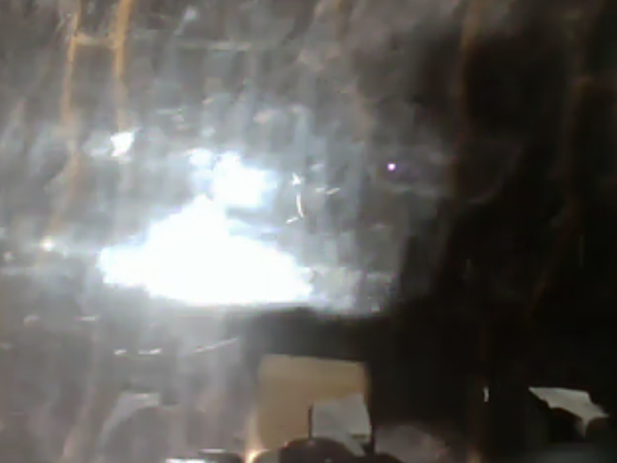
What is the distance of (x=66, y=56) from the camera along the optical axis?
26.1cm

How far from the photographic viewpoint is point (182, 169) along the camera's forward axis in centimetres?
26.3

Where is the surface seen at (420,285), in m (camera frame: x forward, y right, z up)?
(0.266, 0.033, -0.016)

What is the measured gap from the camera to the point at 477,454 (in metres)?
0.270

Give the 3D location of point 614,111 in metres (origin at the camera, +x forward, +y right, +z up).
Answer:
(0.261, 0.088, 0.035)

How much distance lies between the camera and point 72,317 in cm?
26.7

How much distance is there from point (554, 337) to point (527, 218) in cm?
3.6

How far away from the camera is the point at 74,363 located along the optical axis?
268 mm

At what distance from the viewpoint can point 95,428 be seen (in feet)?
0.885

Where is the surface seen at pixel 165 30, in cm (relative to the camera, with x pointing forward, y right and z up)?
(26.0, -4.2, 5.9)

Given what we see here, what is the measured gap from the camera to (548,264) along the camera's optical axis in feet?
0.870

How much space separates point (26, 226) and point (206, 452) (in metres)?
0.086

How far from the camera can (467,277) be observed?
26.6 cm

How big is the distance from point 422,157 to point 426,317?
4.7cm

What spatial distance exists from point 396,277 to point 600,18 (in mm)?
95

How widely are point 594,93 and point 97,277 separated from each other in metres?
0.155

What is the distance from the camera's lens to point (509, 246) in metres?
0.265

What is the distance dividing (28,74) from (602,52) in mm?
167
